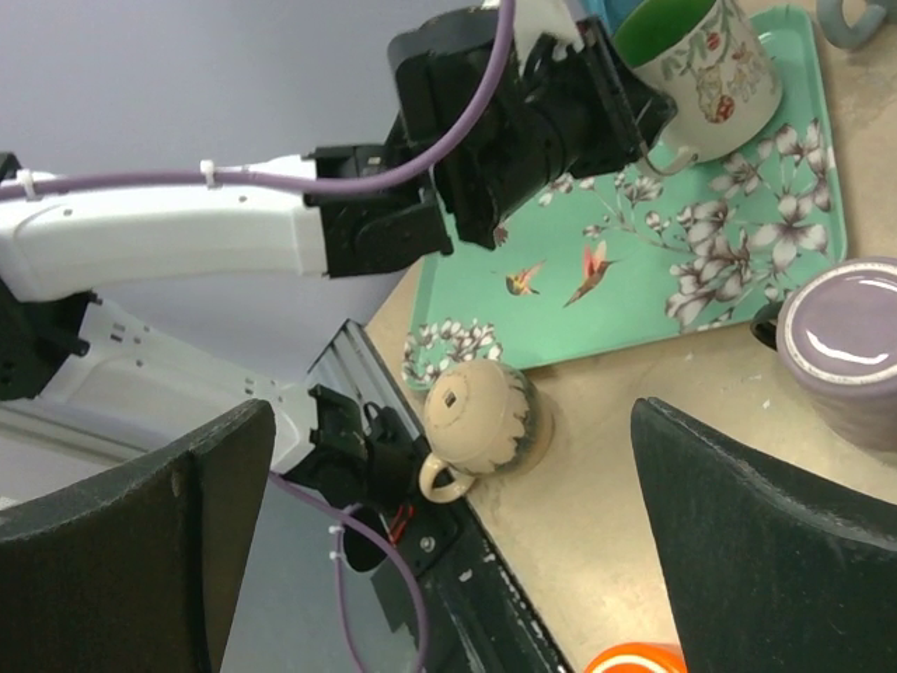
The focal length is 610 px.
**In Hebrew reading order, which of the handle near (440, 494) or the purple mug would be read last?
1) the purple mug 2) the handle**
2) the handle

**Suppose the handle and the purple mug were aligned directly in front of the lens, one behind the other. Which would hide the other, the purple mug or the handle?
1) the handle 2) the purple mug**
2) the purple mug

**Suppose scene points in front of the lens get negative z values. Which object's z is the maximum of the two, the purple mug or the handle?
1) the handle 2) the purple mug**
2) the purple mug

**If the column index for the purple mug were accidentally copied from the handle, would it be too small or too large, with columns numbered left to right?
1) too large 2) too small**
2) too small

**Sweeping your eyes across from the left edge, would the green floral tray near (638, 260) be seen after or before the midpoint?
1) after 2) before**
1) after

